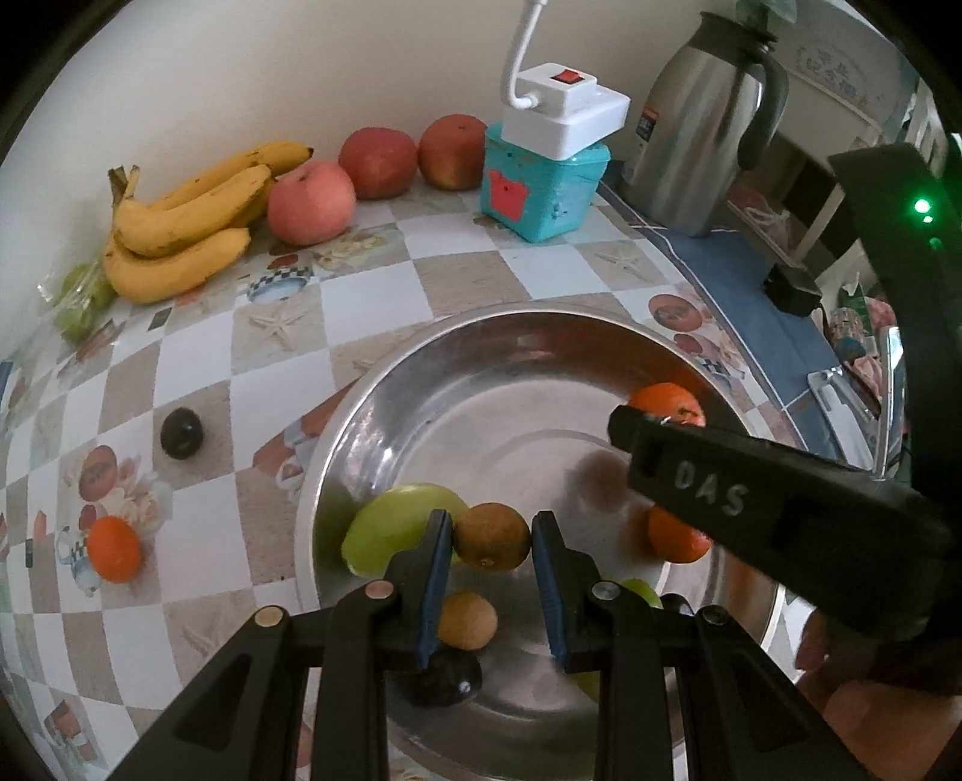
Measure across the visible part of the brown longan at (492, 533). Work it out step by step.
Real span: about 2.3 cm
Endpoints: (492, 502), (492, 571)
Apparent span = 571 - 502 = 69 px
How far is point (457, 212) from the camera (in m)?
0.281
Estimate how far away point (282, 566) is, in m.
0.146
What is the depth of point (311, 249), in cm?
24.3
